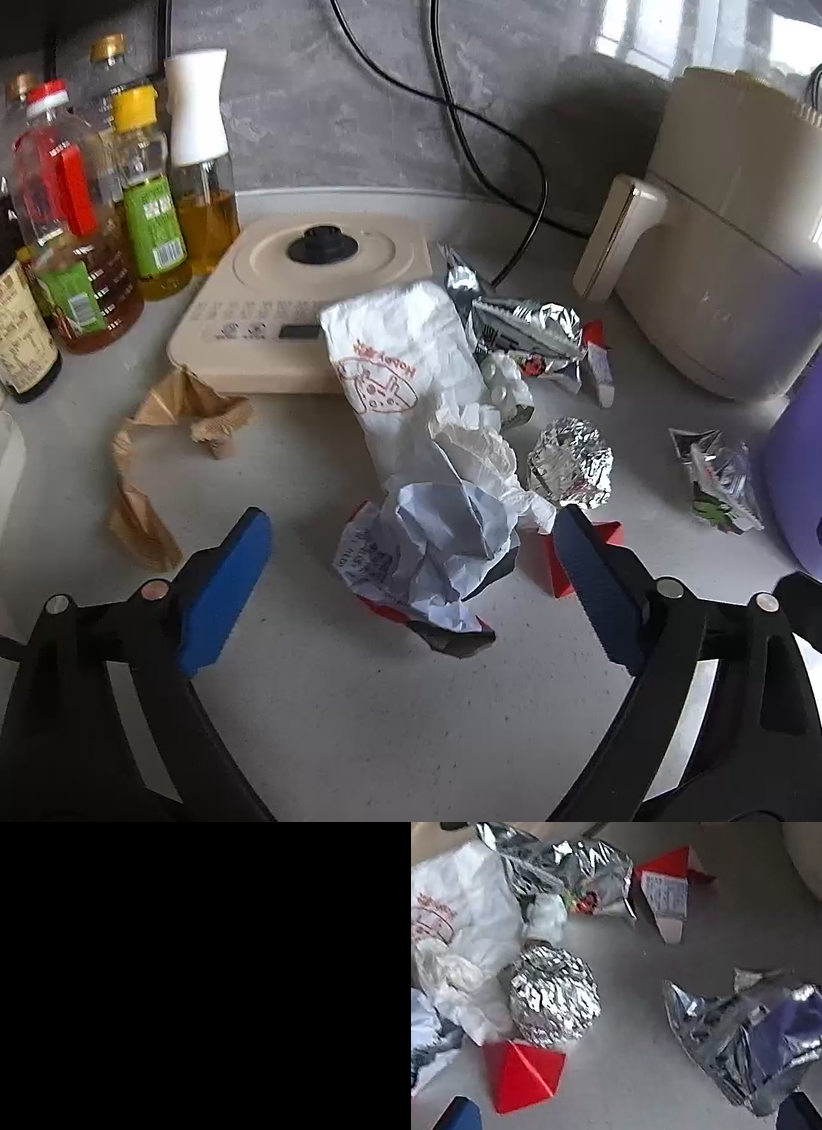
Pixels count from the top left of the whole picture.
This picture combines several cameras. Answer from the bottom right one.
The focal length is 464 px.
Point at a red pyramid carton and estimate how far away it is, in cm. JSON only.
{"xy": [526, 1076], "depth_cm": 20.3}
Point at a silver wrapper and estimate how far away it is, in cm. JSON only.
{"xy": [755, 1039], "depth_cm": 17.2}
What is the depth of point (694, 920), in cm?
28.1
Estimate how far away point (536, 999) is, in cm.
22.1
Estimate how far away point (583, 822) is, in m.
0.390
